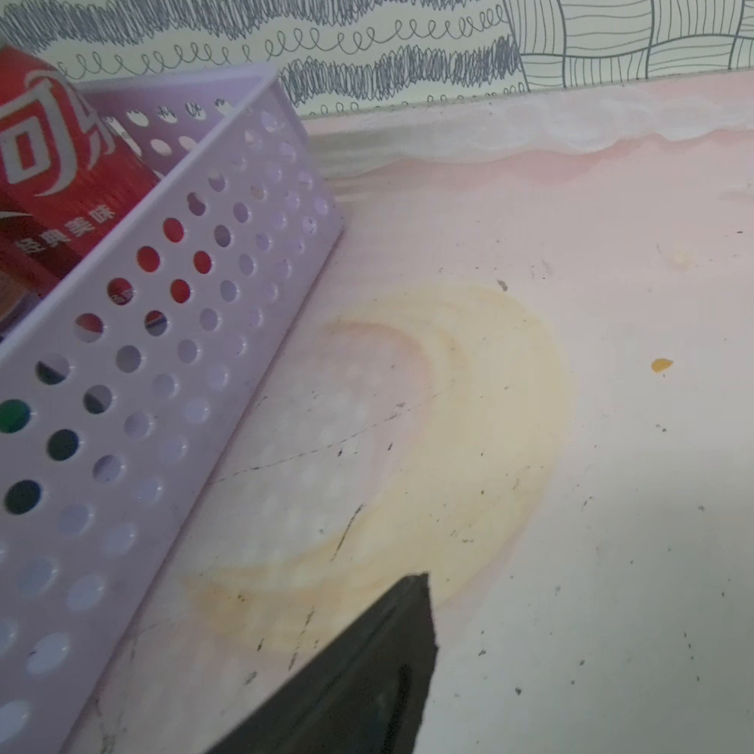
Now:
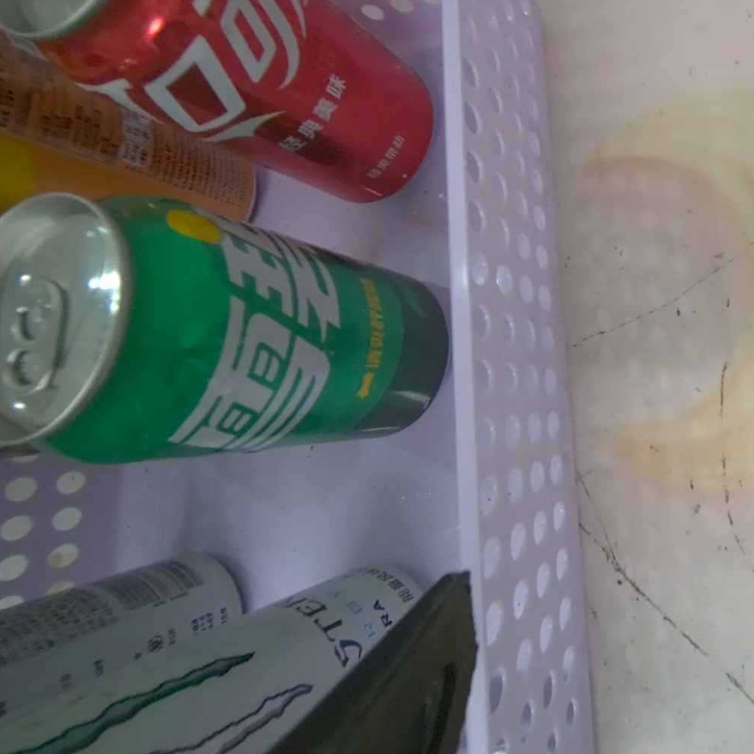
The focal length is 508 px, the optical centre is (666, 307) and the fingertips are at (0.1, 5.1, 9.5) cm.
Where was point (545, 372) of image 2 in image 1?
[152, 481]
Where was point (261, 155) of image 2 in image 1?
out of view
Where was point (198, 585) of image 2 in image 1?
out of view
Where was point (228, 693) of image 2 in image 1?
out of view
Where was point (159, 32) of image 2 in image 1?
out of view
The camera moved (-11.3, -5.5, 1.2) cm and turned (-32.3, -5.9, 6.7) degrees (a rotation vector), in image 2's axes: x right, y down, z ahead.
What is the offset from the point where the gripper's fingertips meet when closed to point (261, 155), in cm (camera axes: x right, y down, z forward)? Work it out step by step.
In image 1: out of view, so can't triangulate
Depth by eye: about 18.6 cm
Right of the camera: about -14.9 cm
Down from the camera: about -5.2 cm
From the fingertips = (right, down, depth) - fingertips = (-14.9, -5.2, 18.6) - (0.1, 5.1, 9.5) = (-15.0, -10.3, 9.1) cm
Between the fingers? no
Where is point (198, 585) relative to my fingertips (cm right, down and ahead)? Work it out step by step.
In image 1: out of view, so can't triangulate
Depth by eye: about 21.5 cm
Right of the camera: about -19.9 cm
Down from the camera: about 11.0 cm
From the fingertips = (right, down, depth) - fingertips = (-19.9, 11.0, 21.5) - (0.1, 5.1, 9.5) = (-20.0, 5.9, 12.0) cm
Between the fingers? no
